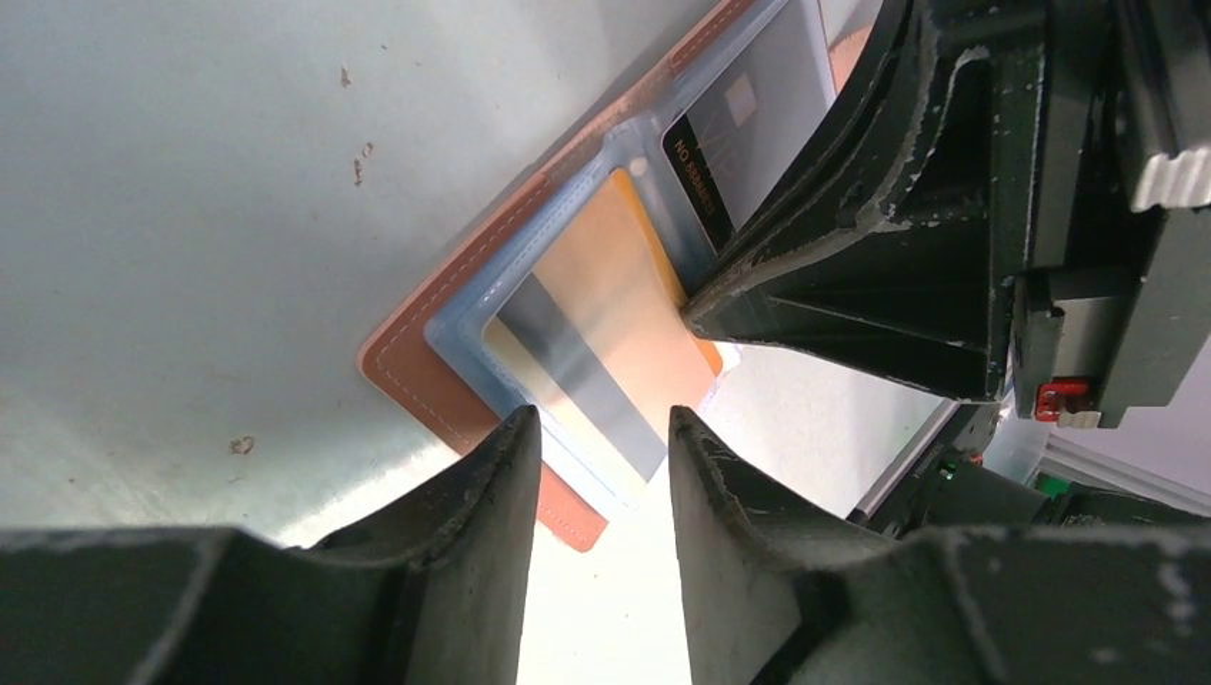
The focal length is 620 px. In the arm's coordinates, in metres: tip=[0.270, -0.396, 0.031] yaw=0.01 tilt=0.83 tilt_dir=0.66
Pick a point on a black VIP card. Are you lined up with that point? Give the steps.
Black VIP card: pixel (733, 141)
Spot straight below the gripper: (569, 398)
Error right in the picture ~ 0.052 m
Error up in the picture ~ 0.060 m
Picture right, in the arm's axes = (cos(yaw), sin(yaw)) = (cos(0.01), sin(0.01)) = (1.000, 0.010)
Picture up, in the arm's axes = (-sin(yaw), cos(yaw)) = (-0.010, 1.000)
Move = error right * picture right + error up * picture up = 0.052 * (1.000, 0.010) + 0.060 * (-0.010, 1.000) = (0.051, 0.061) m
Target = tip + move = (0.270, -0.396) + (0.051, 0.061) = (0.321, -0.335) m
Length of the move = sqrt(0.051**2 + 0.061**2) = 0.080 m
Lined up (within 0.02 m)? 0.080 >= 0.02, so no
